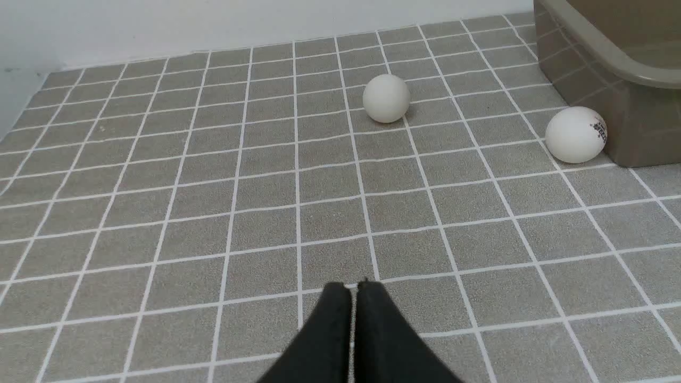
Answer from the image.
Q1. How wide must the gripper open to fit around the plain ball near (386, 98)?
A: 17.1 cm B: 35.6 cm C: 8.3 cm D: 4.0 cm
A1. D

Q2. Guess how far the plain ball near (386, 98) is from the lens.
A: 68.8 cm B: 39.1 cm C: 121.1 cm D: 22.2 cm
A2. B

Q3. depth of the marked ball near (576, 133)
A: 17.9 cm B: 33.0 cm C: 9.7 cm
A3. B

